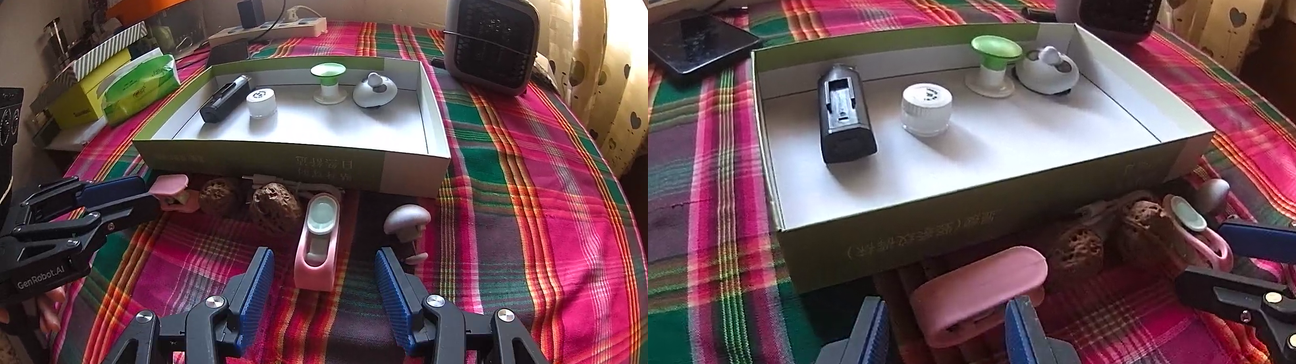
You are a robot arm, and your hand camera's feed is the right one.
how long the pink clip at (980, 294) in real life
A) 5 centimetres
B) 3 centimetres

A

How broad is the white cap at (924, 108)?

3 centimetres

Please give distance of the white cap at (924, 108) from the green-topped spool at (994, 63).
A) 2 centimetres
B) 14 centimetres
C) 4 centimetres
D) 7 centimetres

D

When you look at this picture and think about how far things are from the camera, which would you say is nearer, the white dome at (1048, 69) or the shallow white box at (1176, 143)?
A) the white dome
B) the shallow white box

B

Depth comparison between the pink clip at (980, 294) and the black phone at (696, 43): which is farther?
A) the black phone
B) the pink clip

A

